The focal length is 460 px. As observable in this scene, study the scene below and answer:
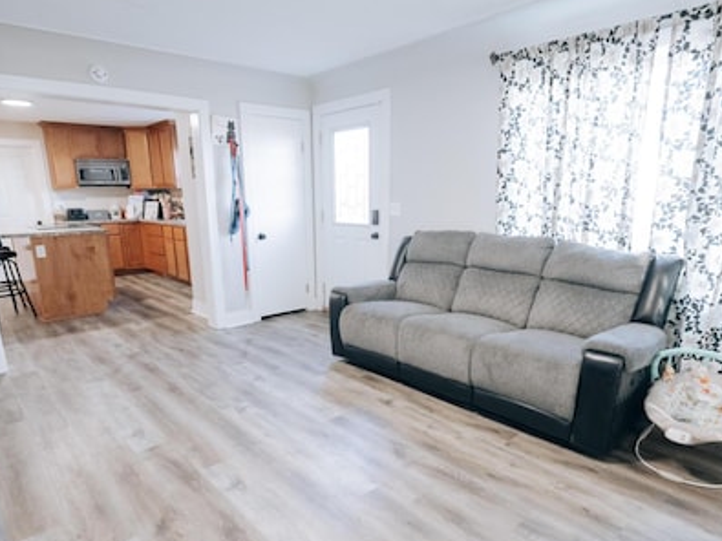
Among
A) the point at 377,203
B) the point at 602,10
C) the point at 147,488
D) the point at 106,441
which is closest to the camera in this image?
the point at 147,488

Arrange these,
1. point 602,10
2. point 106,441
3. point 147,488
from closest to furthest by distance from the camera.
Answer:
point 147,488
point 106,441
point 602,10

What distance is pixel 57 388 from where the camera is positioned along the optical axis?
3.23 meters

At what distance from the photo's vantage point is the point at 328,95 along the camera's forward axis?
509 cm

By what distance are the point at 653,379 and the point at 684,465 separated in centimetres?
44

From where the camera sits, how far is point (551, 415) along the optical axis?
237 cm

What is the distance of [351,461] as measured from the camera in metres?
2.28

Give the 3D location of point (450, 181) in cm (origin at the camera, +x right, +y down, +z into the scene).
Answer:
(75, -71, 397)

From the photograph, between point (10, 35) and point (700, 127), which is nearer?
point (700, 127)

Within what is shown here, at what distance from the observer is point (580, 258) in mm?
2907

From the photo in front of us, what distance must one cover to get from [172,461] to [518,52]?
11.2ft

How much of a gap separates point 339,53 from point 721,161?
3.18 m

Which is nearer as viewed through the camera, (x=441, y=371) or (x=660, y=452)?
(x=660, y=452)

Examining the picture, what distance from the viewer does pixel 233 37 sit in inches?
156

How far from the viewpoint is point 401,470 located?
7.20ft

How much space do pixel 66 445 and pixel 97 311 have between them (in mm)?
3158

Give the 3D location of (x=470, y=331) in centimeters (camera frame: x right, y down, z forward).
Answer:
(69, 40, 287)

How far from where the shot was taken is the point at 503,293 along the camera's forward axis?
10.5 ft

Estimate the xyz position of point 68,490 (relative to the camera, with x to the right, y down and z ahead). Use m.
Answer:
(-1.36, 1.04, 2.08)

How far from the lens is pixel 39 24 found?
3.61 m

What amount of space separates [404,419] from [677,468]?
1405mm

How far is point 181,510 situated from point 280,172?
150 inches

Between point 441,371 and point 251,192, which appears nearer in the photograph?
point 441,371
